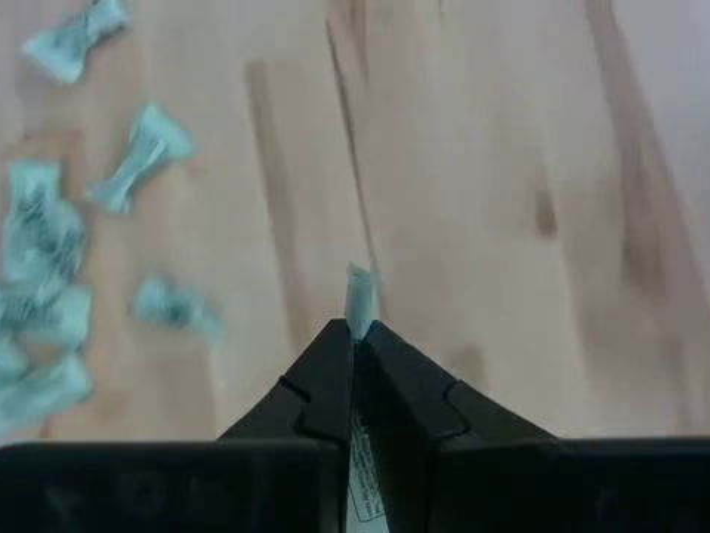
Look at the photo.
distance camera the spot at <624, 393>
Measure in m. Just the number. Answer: 0.227
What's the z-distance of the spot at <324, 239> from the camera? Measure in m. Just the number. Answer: 0.230
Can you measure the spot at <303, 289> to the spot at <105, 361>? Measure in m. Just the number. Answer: 0.106
